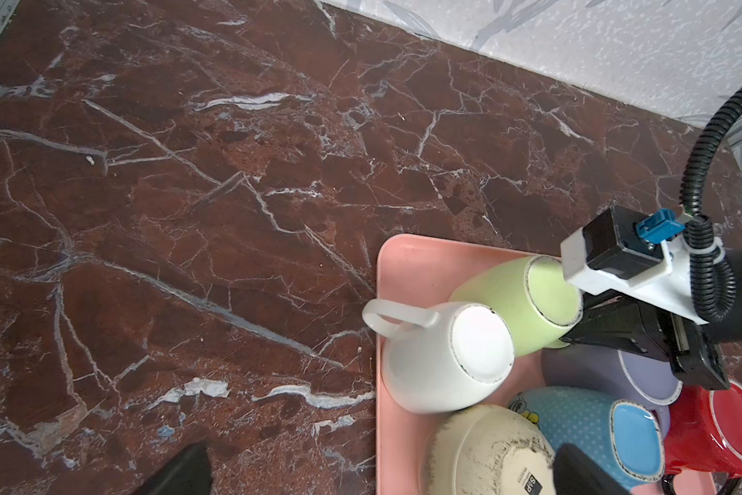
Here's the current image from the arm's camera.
<question>What advance is still needed to bring the fingertips level with the blue mug seen at (611, 428)?</question>
<answer>Around 10.9 cm.</answer>
<question>How far is it from the fingertips to the green mug seen at (526, 289)?</question>
<answer>Around 20.9 cm.</answer>
<question>You're trying to reach the blue mug seen at (611, 428). Move left or right?</question>
<answer>Right.</answer>
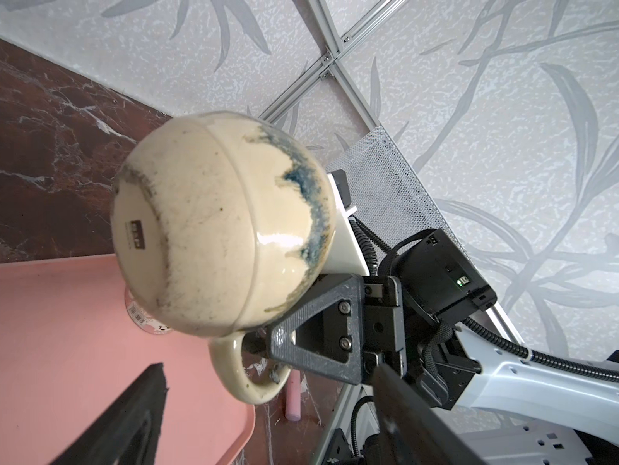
<question>What advance is still needed to bring the fingertips level with the cream mug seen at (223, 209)?</question>
<answer>Around 1.4 cm.</answer>
<question>How far is it from the fingertips to the handle seen at (254, 393)?</question>
<answer>Around 4.4 cm.</answer>
<question>You're trying to reach the cream mug. Move left or right?</question>
<answer>Left.</answer>
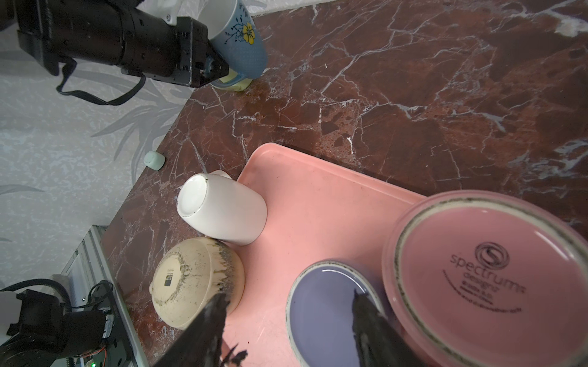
<question>What advance is still needed to bring the fingertips level with the yellow flower?</question>
<answer>Around 30.5 cm.</answer>
<question>How far is it from the fingertips to the pink tray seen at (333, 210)?</question>
<answer>Around 18.1 cm.</answer>
<question>You're trying to reach the yellow flower. Move left or right?</question>
<answer>Left.</answer>
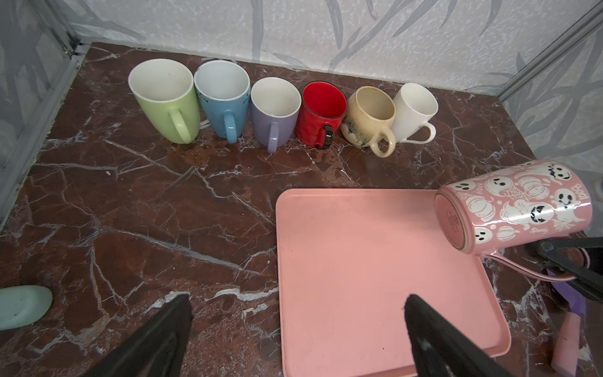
<question>What advance is still needed to bring the fingertips level with the beige mug seen at (367, 122)?</question>
<answer>Around 33.7 cm.</answer>
<question>How far is it from the fingertips to the pink ghost-print mug seen at (524, 203)?</question>
<answer>Around 28.4 cm.</answer>
<question>You're trying to reach the pink tray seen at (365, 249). Move left or right?</question>
<answer>Right.</answer>
